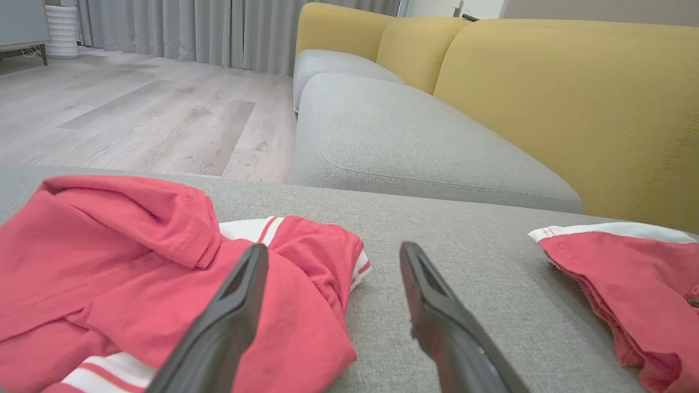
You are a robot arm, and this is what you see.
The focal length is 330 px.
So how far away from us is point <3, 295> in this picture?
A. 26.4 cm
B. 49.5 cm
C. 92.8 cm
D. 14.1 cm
D. 14.1 cm
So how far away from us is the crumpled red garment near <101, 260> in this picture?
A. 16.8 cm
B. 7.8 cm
A. 16.8 cm
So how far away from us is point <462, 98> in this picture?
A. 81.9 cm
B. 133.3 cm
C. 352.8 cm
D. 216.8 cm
B. 133.3 cm
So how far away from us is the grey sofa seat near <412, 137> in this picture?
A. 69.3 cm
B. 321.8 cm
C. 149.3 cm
A. 69.3 cm
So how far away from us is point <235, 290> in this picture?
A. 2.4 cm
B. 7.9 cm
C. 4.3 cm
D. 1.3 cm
B. 7.9 cm
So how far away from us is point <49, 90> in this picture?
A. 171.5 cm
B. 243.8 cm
A. 171.5 cm
